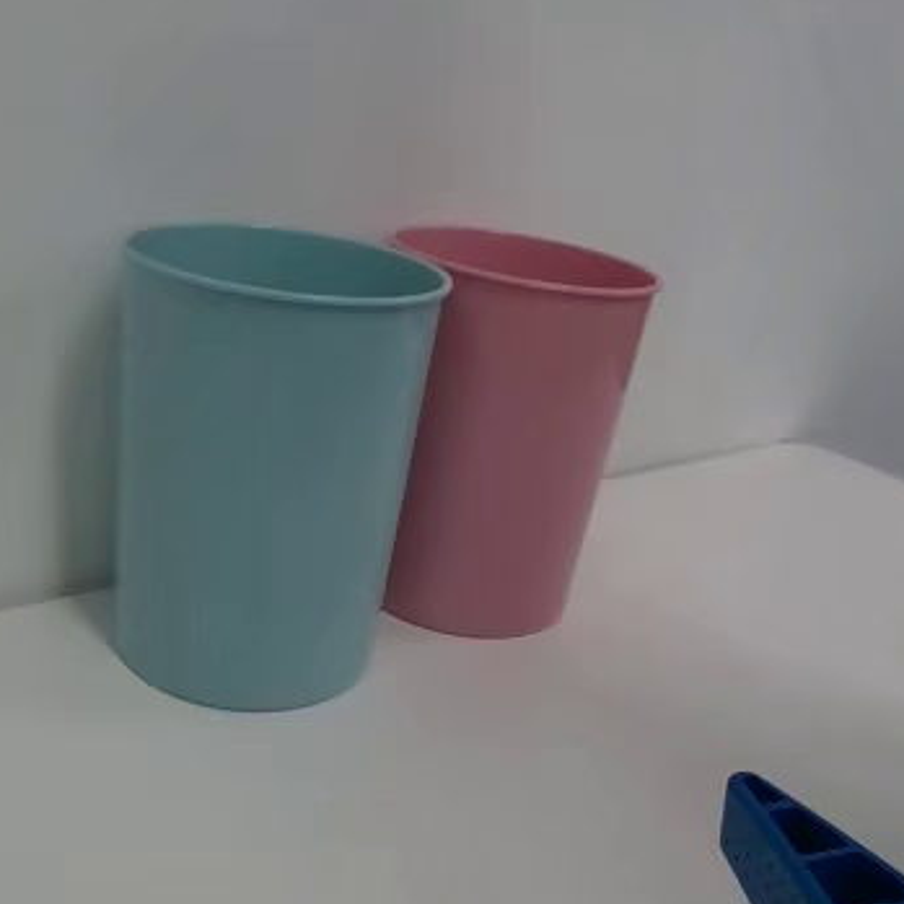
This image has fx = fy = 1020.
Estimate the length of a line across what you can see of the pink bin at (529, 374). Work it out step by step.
Real size ≈ 26.1 cm
Edges: (518, 634), (527, 238)
Size in the image = √((527 - 518)² + (634 - 238)²) = 396 px
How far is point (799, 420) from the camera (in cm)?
105.5
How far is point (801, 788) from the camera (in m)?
0.536
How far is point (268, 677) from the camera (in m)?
0.525
